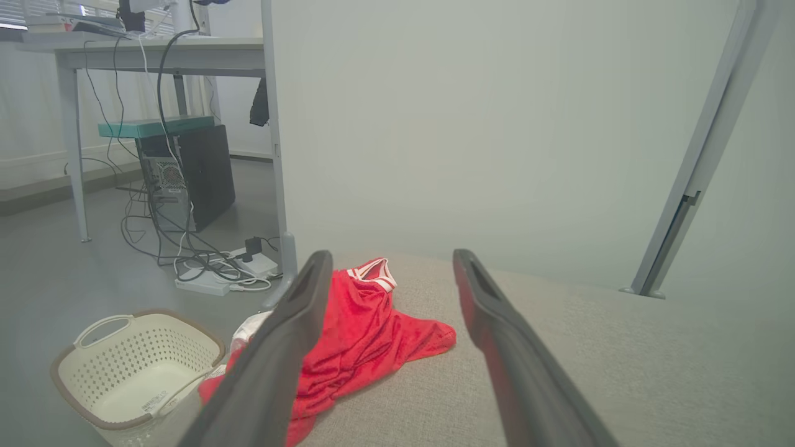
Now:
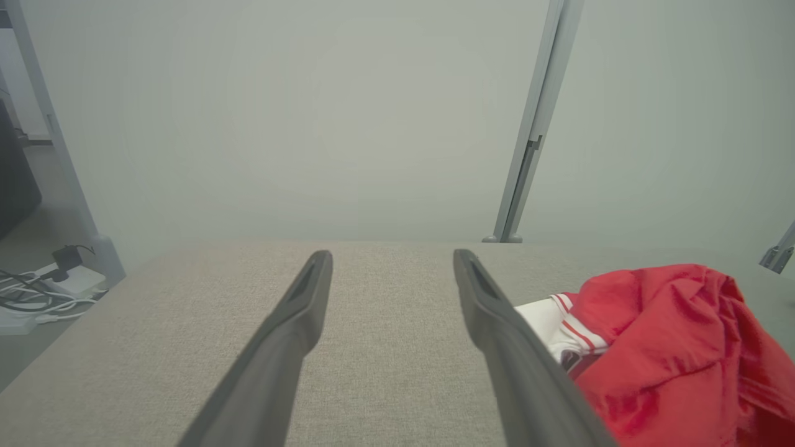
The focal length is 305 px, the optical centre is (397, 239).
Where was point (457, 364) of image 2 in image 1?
[597, 388]
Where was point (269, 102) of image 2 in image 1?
[432, 145]
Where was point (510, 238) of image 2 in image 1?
[651, 294]
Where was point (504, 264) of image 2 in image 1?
[646, 316]
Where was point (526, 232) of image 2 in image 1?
[672, 292]
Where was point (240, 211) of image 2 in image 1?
[391, 229]
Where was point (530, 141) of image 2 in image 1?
[686, 196]
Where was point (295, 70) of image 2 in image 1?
[459, 121]
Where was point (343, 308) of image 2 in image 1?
hidden
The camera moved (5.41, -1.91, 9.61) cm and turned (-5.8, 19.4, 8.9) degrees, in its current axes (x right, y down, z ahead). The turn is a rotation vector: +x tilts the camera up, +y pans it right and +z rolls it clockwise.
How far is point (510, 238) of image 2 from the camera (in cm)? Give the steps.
Match in image 1: (651, 294)
Lens distortion: small
With the camera's turn undone = (651, 294) rotated by (5.8, -19.4, -8.9) degrees = (512, 230)
Disparity in y = 230 - 238 = -8 px, too small to triangulate
Estimated depth ~ 84.1 cm
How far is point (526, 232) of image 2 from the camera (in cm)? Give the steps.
Match in image 1: (672, 292)
Lens distortion: too large to triangulate
Estimated depth ~ 83.9 cm
